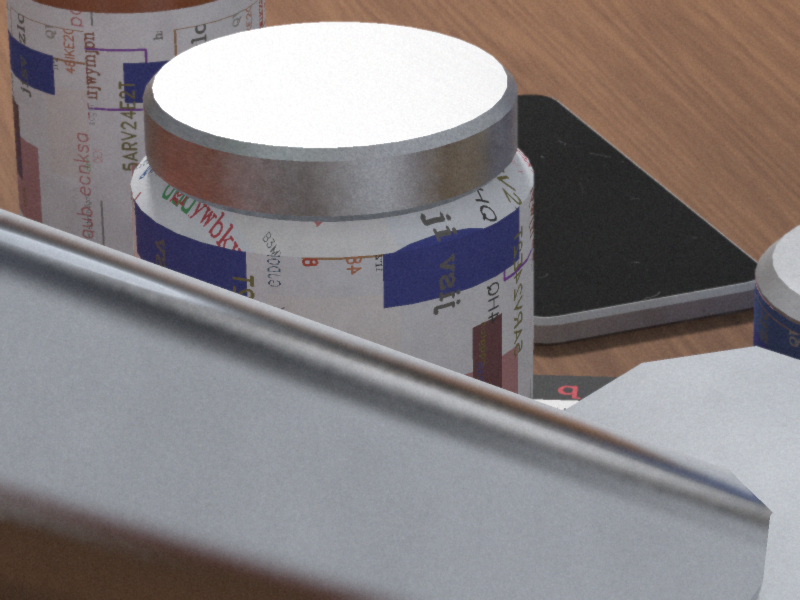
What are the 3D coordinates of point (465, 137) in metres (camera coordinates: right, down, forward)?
(0.012, -0.030, 0.658)

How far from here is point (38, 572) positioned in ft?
1.512

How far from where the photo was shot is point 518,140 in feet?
3.300

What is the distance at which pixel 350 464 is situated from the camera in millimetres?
483

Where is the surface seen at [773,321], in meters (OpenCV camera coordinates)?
(0.090, 0.005, 0.844)

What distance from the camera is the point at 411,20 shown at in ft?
3.691

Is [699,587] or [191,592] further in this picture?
[699,587]

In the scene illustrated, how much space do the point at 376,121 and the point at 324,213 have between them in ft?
0.071

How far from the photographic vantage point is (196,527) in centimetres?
46.9

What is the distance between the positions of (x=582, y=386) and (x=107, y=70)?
13.0cm

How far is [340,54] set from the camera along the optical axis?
694 mm

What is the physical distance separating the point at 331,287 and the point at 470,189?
0.033m

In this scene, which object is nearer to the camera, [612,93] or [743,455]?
[743,455]

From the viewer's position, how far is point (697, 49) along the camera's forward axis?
109.7 cm

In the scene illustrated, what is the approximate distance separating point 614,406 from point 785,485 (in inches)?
1.71

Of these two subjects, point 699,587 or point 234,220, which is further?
point 234,220

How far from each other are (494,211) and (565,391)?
0.131 metres

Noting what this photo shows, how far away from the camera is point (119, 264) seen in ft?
1.600

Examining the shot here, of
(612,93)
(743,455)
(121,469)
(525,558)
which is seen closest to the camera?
(121,469)

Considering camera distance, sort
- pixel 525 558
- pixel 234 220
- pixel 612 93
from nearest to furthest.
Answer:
pixel 525 558
pixel 234 220
pixel 612 93

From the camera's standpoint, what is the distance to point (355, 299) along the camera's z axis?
0.656m

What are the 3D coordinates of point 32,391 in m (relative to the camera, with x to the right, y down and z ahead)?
(-0.048, 0.012, 0.460)

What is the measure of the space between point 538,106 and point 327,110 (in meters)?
0.369
